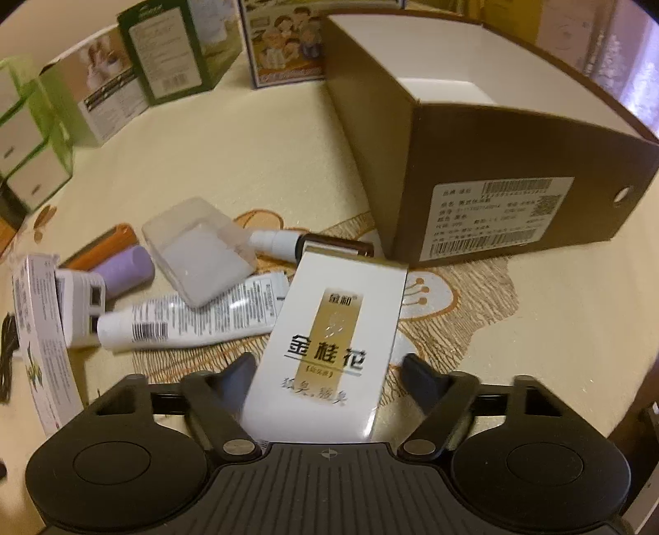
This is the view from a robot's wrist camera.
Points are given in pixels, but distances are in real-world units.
The distance of the point at (248, 336) from the point at (446, 247) is about 13.7 centimeters.
Of the pair the point at (318, 321) and the point at (446, 247), the one farther out is the point at (446, 247).
Looking through the camera, the point at (248, 336) is about 18.6 centimeters away.
Between the point at (244, 278) and the point at (367, 274), the object deeper in the scene is the point at (244, 278).
Looking through the camera, the point at (421, 278) is about 19.8 centimeters away.
